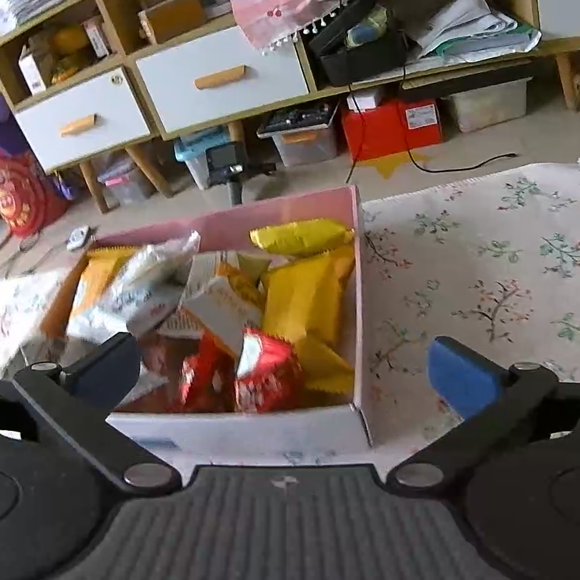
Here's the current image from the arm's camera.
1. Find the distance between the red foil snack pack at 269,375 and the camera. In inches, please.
8.0 in
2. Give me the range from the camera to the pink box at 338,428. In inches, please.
8.2 in
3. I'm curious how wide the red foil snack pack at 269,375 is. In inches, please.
1.2 in
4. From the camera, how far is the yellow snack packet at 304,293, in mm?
268 mm
